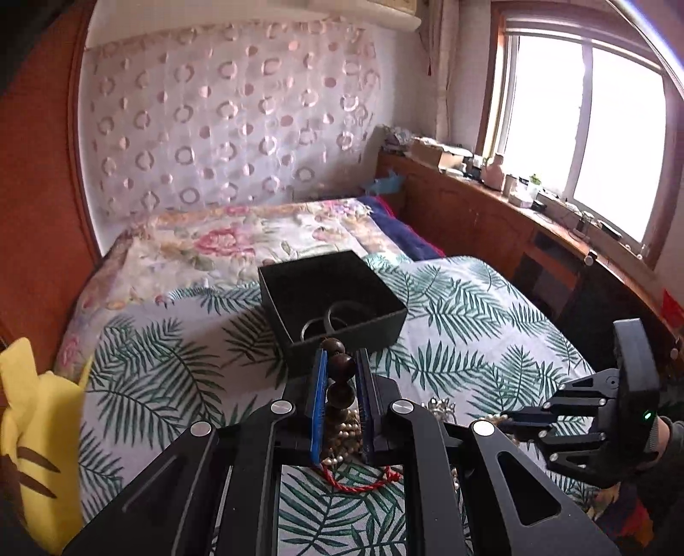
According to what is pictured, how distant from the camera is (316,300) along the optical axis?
1.128 feet

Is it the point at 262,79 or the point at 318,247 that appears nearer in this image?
the point at 318,247

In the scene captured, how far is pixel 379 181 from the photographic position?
1.792 metres

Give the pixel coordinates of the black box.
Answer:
(329, 300)

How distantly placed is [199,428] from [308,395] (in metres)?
0.039

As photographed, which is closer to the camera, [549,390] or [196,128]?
[549,390]

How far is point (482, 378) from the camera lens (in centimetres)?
26.6

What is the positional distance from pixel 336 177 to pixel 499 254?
1.423 m

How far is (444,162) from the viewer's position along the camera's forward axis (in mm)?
1551

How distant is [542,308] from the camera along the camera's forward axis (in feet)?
4.347

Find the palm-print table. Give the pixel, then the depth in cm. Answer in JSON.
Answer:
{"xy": [470, 308], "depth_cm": 36.7}

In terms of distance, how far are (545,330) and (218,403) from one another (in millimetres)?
475

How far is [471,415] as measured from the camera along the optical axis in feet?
0.746

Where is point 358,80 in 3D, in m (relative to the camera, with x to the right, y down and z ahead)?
(0.130, -1.672, 1.594)

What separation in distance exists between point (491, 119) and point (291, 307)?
2.092 metres

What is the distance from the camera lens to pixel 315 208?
1368 millimetres

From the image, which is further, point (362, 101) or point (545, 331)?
point (362, 101)

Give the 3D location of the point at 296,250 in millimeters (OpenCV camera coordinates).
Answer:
(-176, -159, 1007)

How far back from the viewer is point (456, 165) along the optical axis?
5.226 ft
